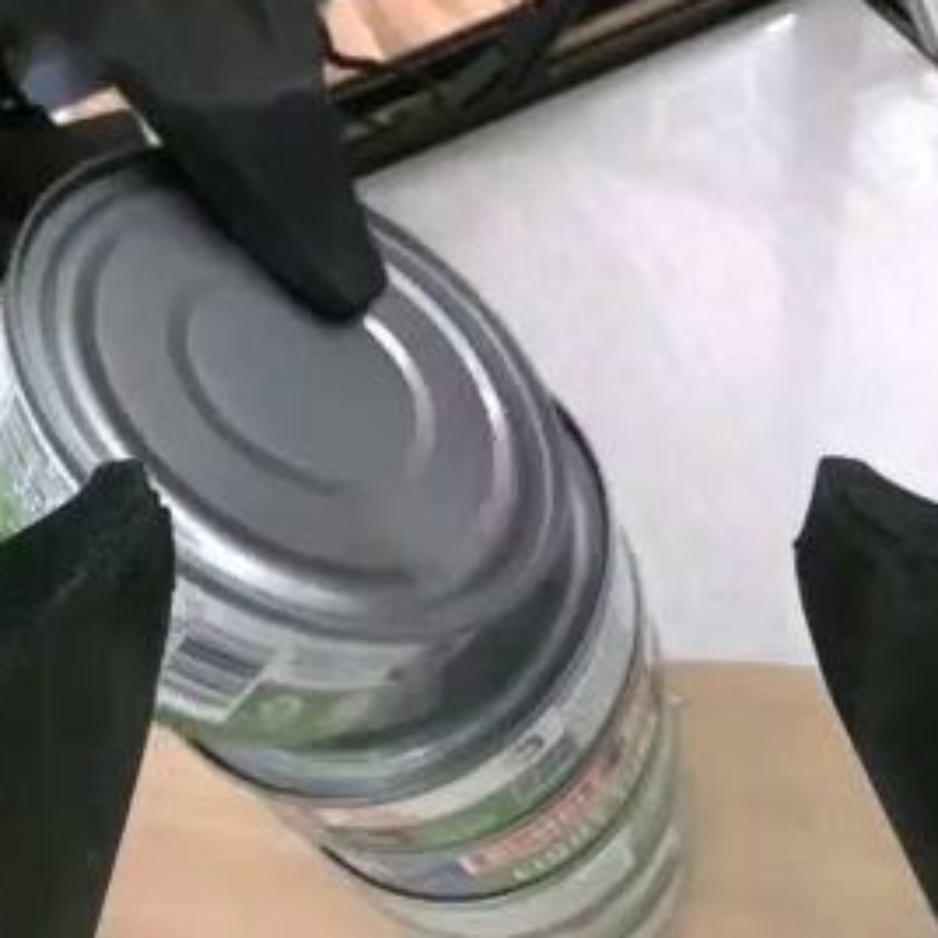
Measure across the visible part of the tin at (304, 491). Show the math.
True size ≈ 8.4 cm
Edges: (22, 239), (468, 638)
Apparent size = √((468 − 22)² + (638 − 239)²) = 598 px
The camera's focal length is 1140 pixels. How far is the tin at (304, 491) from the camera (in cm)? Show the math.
Distance from the camera = focal length × true size ÷ apparent size = 1140 × 8.4 ÷ 598 = 16.0 cm
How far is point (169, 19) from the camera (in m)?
0.168
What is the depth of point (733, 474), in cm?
52.0
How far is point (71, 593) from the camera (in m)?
0.078
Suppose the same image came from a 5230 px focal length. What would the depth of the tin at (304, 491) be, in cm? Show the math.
Distance from the camera = focal length × true size ÷ apparent size = 5230 × 8.4 ÷ 598 = 73.5 cm
